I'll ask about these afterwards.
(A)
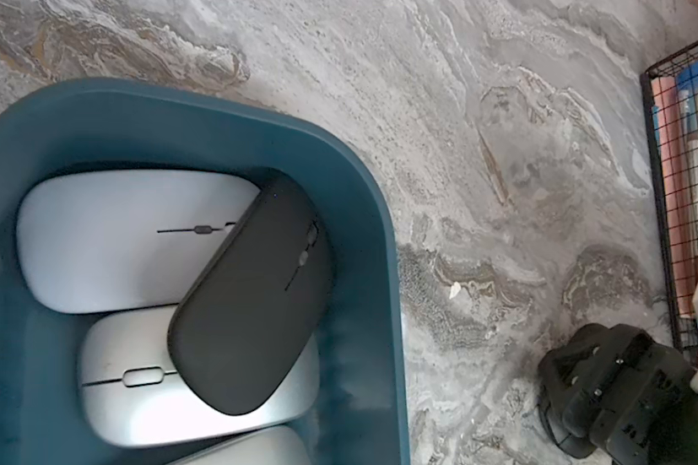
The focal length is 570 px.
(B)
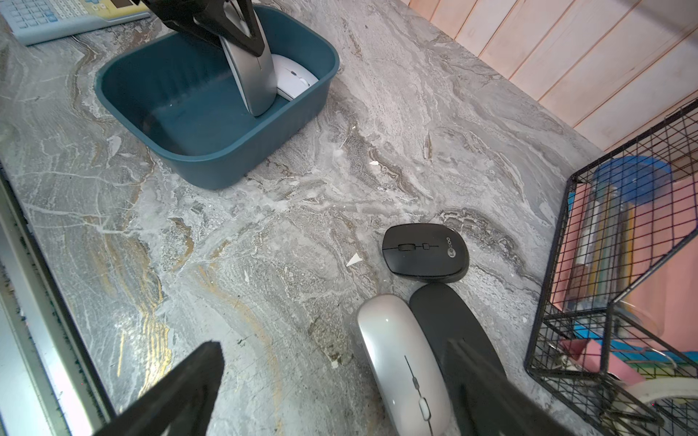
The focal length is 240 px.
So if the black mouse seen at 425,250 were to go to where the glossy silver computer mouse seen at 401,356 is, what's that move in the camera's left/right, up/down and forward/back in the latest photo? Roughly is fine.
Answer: Left: 4cm, down: 8cm and back: 4cm
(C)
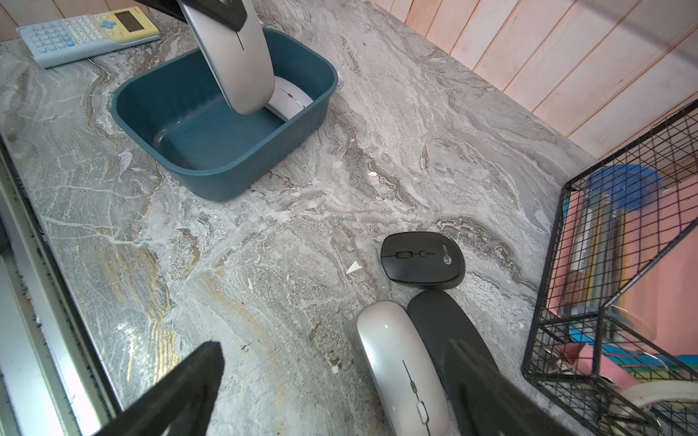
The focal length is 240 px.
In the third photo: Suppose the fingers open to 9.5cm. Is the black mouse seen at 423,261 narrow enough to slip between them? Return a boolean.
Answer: True
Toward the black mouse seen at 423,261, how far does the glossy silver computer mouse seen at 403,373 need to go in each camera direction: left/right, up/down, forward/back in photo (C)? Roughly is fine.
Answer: Right: 3cm, up: 8cm and forward: 5cm
